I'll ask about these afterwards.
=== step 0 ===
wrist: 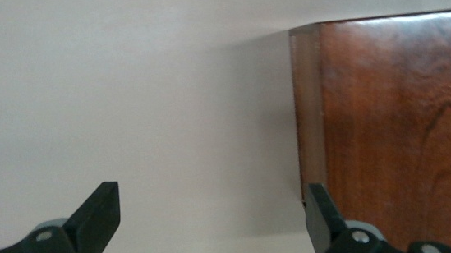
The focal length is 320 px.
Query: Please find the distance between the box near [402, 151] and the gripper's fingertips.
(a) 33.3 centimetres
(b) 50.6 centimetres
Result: (a)
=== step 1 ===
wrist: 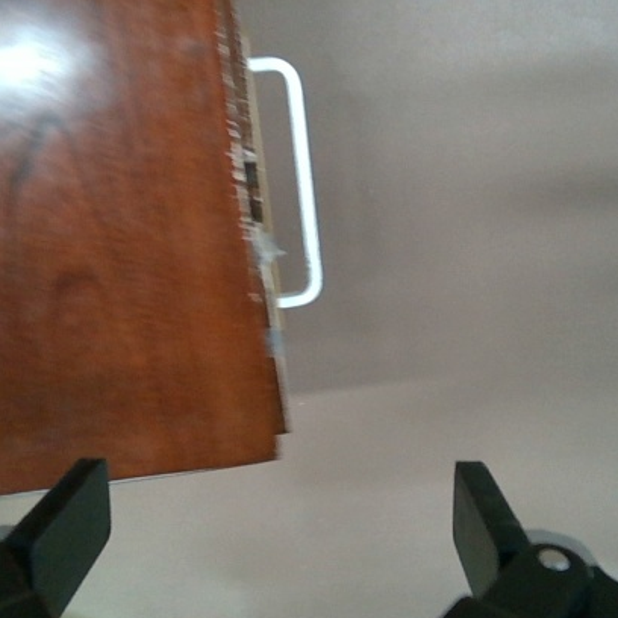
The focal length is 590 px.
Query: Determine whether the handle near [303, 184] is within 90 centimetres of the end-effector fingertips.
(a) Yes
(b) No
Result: (a)
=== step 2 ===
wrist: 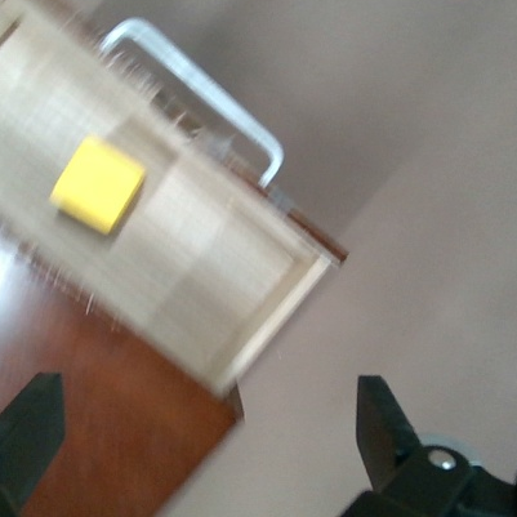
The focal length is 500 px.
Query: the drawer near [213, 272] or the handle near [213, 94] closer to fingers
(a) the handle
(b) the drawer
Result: (b)
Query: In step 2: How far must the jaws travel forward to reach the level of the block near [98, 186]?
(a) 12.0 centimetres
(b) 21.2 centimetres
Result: (b)
